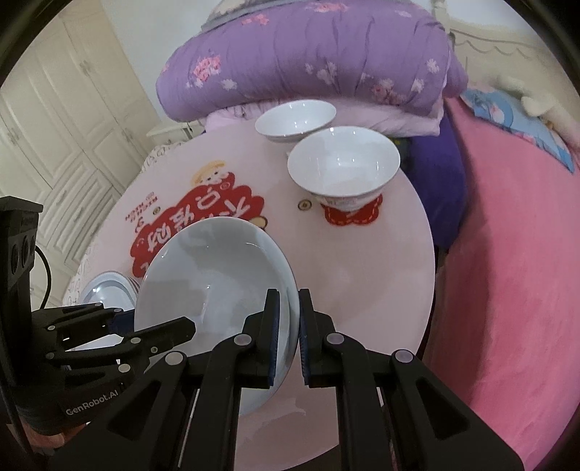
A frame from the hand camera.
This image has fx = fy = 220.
how much behind the point at (164,361) is the point at (331,166)
[cm] Round it.
Answer: About 19 centimeters.
How far off is the point at (309,314) from whoever took this picture in cm? Round it.
Answer: About 9 centimeters.
Compute the depth of the point at (130,349) in camera coordinates. [cm] Round it.
Answer: About 9 centimeters.
Depth estimate for the point at (200,226), please. [cm] Round it.
Answer: About 15 centimeters.
Calculate the distance from the point at (130,349) to the point at (200,226). [cm] Round it.
Answer: About 10 centimeters.
Out of the point at (462,309) and the point at (262,281), which is closer in?
Answer: The point at (262,281).
how far is the point at (164,361) from the point at (462,309) in real life
[cm] Round it.
Answer: About 54 centimeters.
I need the actual distance from the point at (262,281) to the point at (331,166), not the on-screen one. [cm] Round it.
Answer: About 17 centimeters.
